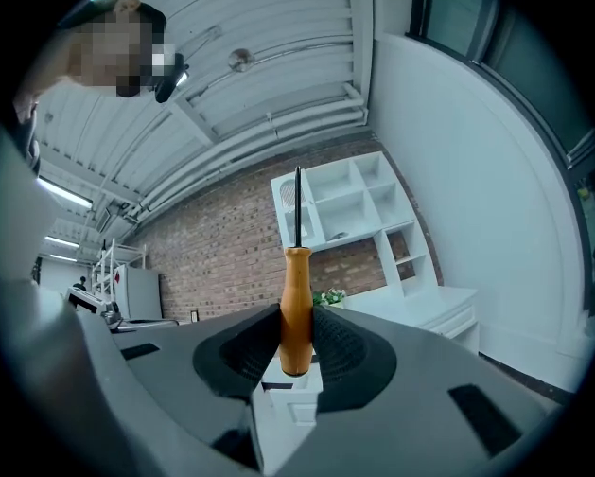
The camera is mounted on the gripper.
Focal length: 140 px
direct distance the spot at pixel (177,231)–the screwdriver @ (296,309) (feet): 7.8
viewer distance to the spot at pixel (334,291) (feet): 3.3
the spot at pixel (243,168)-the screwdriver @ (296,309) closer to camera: screwdriver @ (296,309)
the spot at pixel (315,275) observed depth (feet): 4.0
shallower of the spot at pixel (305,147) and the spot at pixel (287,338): spot at pixel (287,338)
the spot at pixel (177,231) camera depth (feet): 5.6
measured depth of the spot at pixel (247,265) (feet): 4.5
